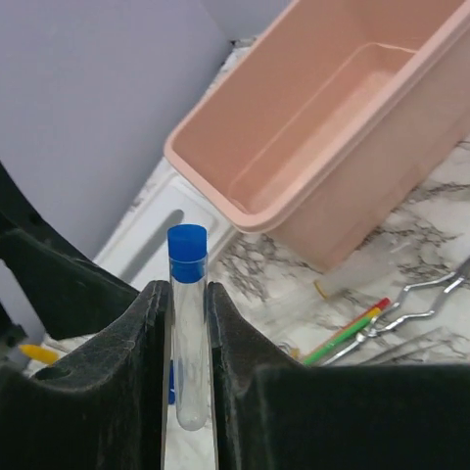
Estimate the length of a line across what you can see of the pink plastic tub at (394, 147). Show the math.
Actual size ~ 23.2 cm
Edges: (272, 25), (426, 175)
Size in pixels = sqrt((426 - 272)**2 + (175 - 25)**2) = 215 px
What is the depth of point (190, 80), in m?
0.83
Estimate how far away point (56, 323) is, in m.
0.21
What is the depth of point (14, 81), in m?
0.64
